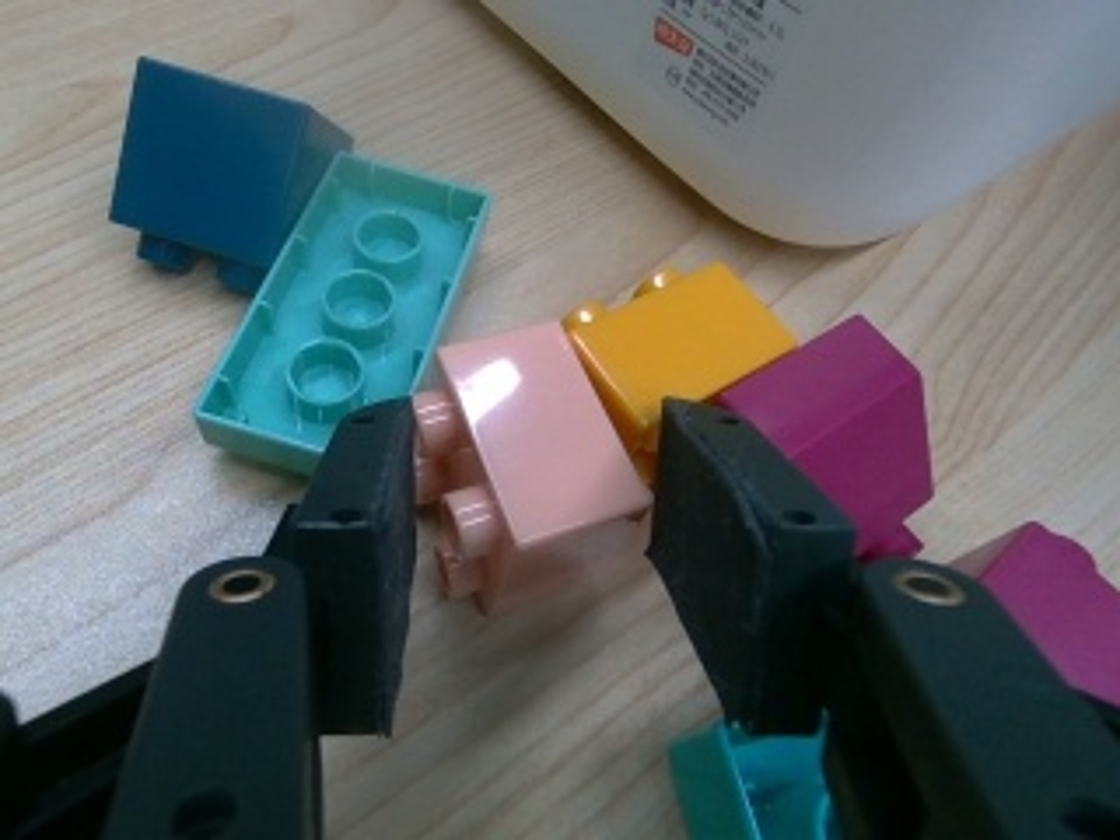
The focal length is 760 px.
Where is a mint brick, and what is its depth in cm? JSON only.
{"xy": [351, 306], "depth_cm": 13.8}
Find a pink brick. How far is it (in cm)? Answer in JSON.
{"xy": [544, 449], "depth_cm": 9.0}
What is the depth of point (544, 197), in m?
0.169
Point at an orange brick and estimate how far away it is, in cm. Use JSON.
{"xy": [684, 344], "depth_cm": 11.2}
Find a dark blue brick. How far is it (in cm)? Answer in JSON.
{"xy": [208, 166], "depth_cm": 13.1}
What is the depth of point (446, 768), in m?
0.109
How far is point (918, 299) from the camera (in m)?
0.166
